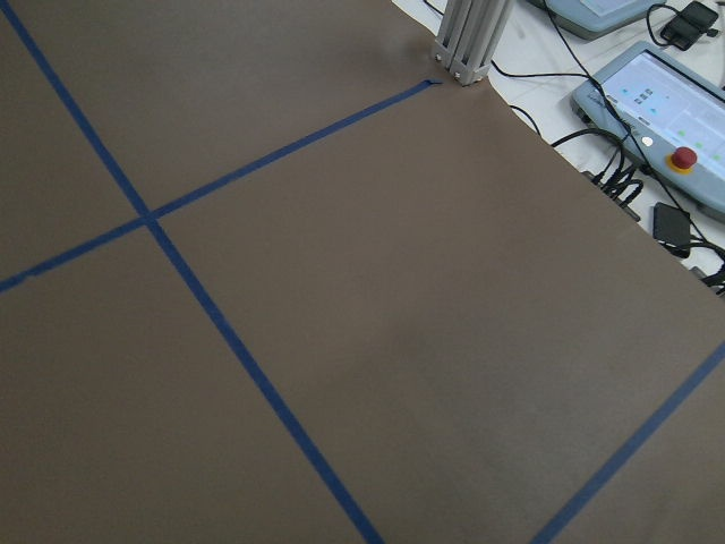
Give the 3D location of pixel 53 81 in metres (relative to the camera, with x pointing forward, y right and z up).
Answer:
(0.521, -0.310, 0.189)

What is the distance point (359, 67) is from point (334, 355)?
0.344m

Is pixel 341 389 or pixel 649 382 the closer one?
pixel 341 389

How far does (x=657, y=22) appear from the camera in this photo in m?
0.905

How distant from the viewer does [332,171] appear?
51.4 cm

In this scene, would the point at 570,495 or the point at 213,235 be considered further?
the point at 213,235

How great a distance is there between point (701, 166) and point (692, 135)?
61mm

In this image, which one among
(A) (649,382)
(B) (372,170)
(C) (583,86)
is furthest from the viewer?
(C) (583,86)

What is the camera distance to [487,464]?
398 millimetres

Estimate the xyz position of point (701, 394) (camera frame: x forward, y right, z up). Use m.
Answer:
(0.451, 0.292, -0.108)

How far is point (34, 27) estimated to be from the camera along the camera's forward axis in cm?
55.4

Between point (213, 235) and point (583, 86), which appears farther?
point (583, 86)

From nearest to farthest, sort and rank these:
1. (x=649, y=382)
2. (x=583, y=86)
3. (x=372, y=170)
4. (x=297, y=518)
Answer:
(x=297, y=518), (x=649, y=382), (x=372, y=170), (x=583, y=86)

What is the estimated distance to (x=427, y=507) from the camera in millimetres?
377

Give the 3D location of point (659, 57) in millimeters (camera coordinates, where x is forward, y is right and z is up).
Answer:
(811, 460, 331)

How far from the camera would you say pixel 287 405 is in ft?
1.307

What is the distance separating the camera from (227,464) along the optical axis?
37.2 centimetres

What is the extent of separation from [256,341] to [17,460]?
178 millimetres

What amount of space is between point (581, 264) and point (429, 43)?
32.3 centimetres

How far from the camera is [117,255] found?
0.439 m

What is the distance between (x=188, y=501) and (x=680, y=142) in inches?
29.26

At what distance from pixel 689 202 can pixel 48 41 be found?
0.794m

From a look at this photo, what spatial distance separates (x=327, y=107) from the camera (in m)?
0.556
